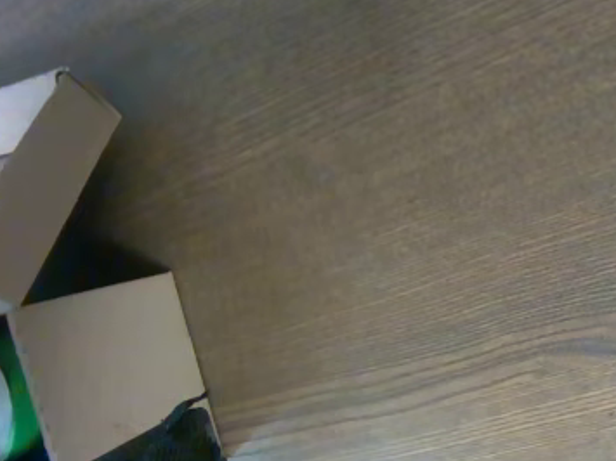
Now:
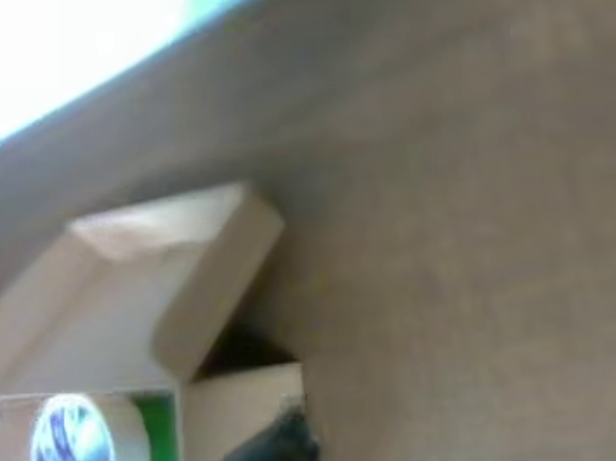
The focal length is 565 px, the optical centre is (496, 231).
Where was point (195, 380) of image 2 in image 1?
[30, 301]
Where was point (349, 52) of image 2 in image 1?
out of view
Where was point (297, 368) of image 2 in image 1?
[168, 278]
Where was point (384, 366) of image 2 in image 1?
[265, 266]
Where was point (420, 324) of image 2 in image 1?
[298, 216]
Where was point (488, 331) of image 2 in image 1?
[371, 215]
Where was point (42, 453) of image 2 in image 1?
out of view
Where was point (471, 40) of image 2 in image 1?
out of view
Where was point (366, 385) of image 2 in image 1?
[249, 288]
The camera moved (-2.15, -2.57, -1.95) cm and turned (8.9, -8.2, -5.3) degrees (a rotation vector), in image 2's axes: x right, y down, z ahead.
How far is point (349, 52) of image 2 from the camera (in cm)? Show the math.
In image 1: out of view, so can't triangulate
Estimated depth ≈ 41.9 cm
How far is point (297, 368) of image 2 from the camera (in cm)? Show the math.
In image 1: (168, 278)
Lens distortion: small
Corrected for the turn = (168, 278) rotated by (-8.9, 8.2, 5.3) degrees = (256, 336)
Parallax in x = 256 - 297 = -41 px
Pixels from centre = 256 - 496 = -240 px
Depth = (focal length × move right - pixels from centre × move ahead) / parallax = (565 × (-2.15) - (-240) × (-1.95)) / (-41) = (-1214.75 - 468) / (-41) = -1682.75 / (-41) = 41.0 cm
